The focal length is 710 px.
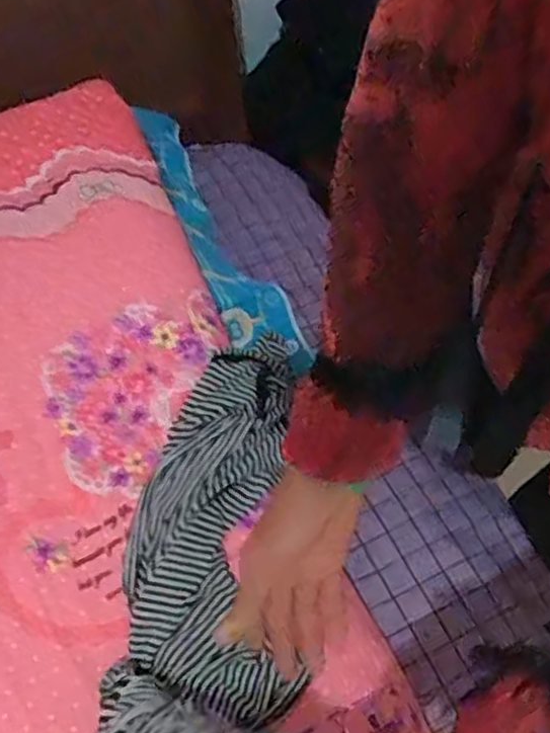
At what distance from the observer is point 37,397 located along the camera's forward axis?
0.714m

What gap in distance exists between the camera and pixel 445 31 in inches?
13.31

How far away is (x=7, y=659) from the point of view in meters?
0.622

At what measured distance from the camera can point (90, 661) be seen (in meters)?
0.631

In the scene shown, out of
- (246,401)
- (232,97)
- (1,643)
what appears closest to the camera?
(1,643)

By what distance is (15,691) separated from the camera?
0.613 m

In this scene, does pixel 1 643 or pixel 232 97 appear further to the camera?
pixel 232 97

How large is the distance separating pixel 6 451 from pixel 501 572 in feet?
1.708

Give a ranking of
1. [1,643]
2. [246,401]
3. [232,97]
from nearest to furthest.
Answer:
[1,643], [246,401], [232,97]

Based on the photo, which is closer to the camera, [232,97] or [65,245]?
[65,245]

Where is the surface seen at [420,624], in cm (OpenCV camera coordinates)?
(14.7, 26.1, 70.7)

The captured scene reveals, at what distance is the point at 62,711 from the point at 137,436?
0.838 ft

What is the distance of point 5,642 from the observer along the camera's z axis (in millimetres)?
627

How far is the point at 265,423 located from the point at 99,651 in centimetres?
26.5

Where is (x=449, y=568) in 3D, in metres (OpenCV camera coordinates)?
(0.183, 0.214, 0.740)

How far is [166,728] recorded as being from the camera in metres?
0.508

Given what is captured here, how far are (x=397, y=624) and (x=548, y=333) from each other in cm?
37.5

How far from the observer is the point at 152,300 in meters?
0.748

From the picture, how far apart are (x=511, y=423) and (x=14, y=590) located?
459 millimetres

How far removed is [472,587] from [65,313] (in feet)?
1.660

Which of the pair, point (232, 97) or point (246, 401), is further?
point (232, 97)

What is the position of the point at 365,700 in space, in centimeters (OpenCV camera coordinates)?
(7.7, 28.6, 59.8)

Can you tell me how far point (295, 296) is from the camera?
92.4 cm
